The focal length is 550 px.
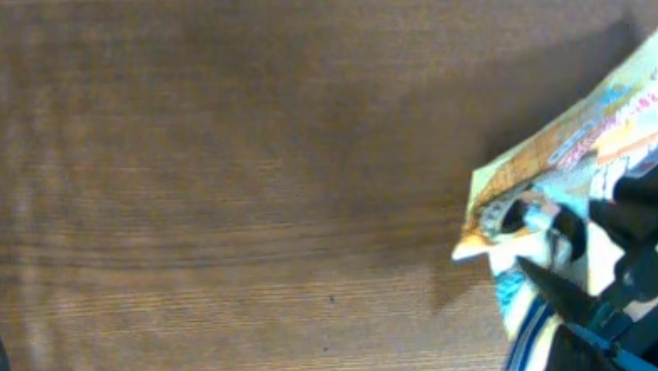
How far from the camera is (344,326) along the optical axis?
12.88 inches

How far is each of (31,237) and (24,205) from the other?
0.019 meters

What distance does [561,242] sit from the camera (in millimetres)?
267

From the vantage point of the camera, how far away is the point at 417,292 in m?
0.336

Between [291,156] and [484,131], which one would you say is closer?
[291,156]

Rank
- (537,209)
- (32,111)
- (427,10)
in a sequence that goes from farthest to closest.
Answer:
(427,10) → (32,111) → (537,209)

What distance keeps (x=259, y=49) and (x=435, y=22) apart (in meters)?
0.115

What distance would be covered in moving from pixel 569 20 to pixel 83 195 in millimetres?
328

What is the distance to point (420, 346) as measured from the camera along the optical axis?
0.334 metres

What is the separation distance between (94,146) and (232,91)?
8.8 cm

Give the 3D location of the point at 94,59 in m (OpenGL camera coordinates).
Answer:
(-0.140, 0.075, -0.313)

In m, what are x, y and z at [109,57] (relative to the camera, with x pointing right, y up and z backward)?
(-0.132, 0.077, -0.315)

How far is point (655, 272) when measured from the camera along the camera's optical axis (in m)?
0.195

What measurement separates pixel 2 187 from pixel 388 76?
24.0cm

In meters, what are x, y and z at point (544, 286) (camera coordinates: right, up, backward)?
(0.099, -0.046, -0.263)

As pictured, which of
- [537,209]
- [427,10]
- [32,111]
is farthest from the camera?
[427,10]

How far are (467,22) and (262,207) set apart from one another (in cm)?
17.7

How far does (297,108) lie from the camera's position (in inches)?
13.08

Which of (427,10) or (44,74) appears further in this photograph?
(427,10)

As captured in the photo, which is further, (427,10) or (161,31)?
(427,10)

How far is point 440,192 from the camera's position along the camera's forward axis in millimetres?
344

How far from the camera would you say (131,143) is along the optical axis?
0.313 metres

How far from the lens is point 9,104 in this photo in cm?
30.3
